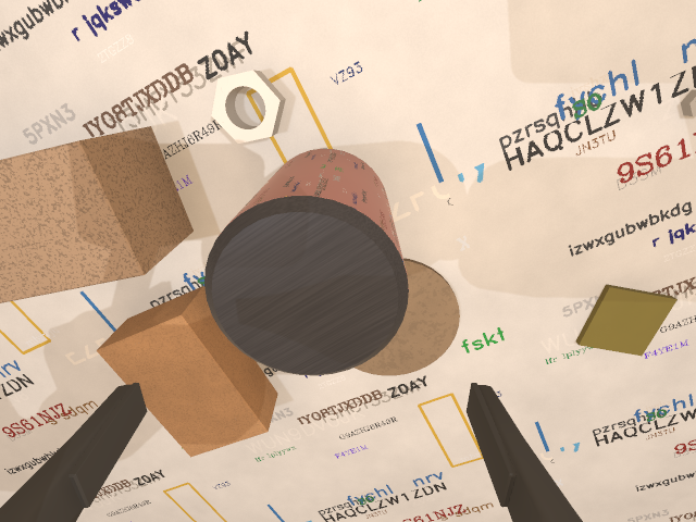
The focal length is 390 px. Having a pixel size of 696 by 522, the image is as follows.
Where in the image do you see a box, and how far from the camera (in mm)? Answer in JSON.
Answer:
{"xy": [86, 214], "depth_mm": 174}

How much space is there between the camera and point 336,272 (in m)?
0.131

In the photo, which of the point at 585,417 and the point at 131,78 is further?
the point at 585,417

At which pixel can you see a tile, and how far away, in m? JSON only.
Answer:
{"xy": [625, 320], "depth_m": 0.259}

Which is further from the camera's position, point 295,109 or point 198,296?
point 198,296

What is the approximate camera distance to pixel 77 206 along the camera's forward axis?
0.173m

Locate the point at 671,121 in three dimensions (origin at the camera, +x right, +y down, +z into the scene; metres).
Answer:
(0.177, -0.076, 0.211)

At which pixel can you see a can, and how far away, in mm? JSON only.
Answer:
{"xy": [310, 268], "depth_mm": 131}

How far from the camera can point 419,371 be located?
0.287 meters

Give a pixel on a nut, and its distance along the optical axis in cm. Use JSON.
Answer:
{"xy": [231, 114], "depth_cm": 20.5}

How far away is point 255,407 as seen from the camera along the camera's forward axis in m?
0.262

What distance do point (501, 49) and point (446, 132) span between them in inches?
1.86

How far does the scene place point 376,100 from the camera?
0.210m

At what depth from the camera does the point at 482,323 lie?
268 mm

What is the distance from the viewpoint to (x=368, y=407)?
0.993ft

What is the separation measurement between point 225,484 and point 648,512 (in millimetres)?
382

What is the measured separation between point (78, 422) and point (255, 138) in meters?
0.286

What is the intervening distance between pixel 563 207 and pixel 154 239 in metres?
0.234

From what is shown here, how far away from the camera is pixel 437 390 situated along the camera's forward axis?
29.4 cm

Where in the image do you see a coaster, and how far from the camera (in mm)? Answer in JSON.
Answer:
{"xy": [420, 325], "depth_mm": 265}

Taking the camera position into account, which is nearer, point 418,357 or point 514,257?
point 514,257

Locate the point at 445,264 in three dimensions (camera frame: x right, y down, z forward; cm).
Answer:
(6.3, 0.2, 25.0)
